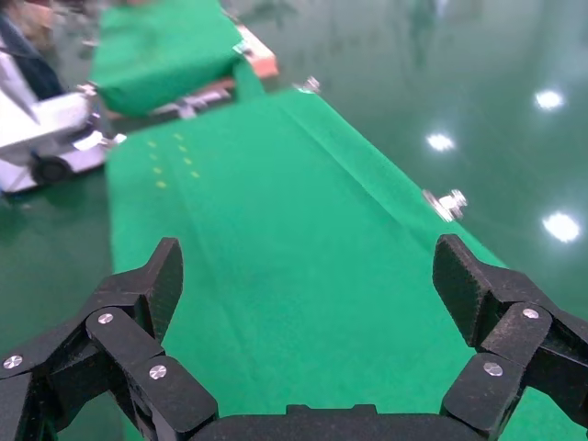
Depth estimate for the point at (188, 123), please.
1.017 meters

Depth estimate for the point at (351, 310), please.
0.569 meters

Depth estimate for the point at (385, 352), please.
0.518 meters

Depth estimate for the point at (347, 174), please.
0.779 meters

